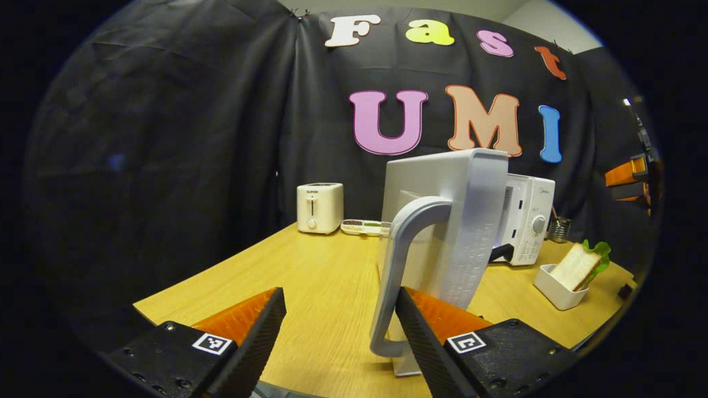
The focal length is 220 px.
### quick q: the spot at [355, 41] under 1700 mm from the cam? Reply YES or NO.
YES

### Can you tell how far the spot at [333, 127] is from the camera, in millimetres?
I'd estimate 860 mm.

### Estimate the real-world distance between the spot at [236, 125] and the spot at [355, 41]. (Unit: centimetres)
Estimated: 73.1 cm.

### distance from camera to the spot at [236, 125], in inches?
I'd estimate 23.6 in.

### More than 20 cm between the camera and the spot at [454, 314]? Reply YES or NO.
NO

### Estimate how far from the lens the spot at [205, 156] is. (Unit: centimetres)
Its depth is about 50.3 cm.

